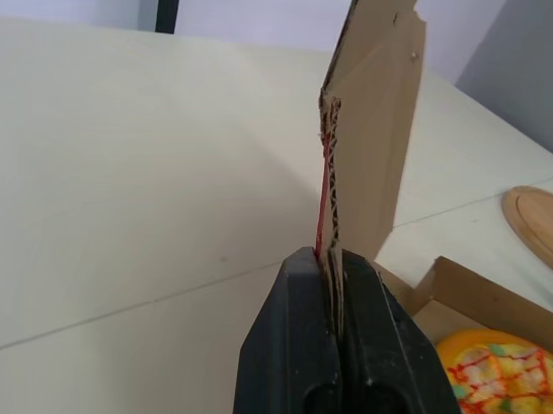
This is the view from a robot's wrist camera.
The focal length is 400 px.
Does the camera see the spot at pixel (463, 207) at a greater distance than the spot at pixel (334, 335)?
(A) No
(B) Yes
(B) Yes
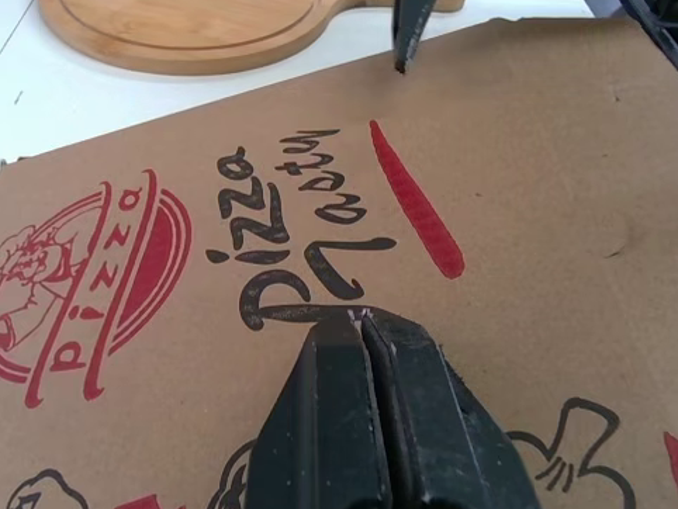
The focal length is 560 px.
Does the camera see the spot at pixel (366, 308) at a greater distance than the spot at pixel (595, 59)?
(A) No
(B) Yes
(A) No
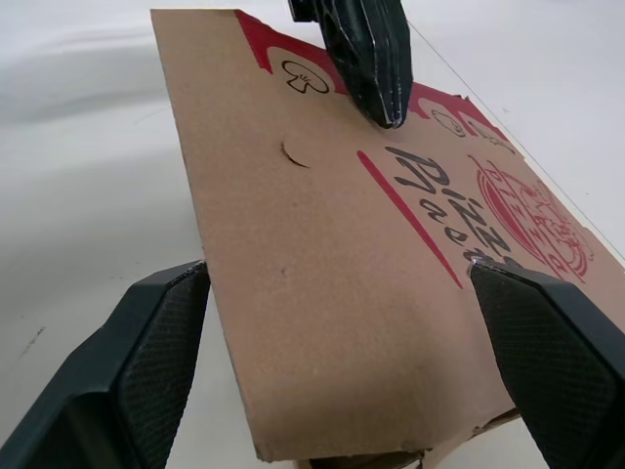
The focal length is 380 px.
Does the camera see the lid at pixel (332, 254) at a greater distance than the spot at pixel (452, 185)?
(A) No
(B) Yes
(A) No
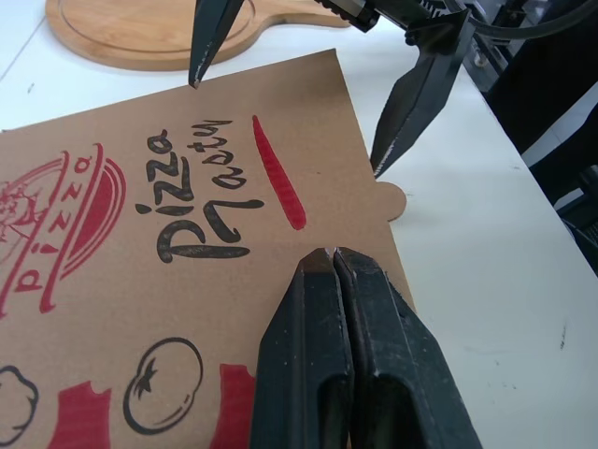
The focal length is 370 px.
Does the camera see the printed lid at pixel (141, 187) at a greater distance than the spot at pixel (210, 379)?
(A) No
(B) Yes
(B) Yes
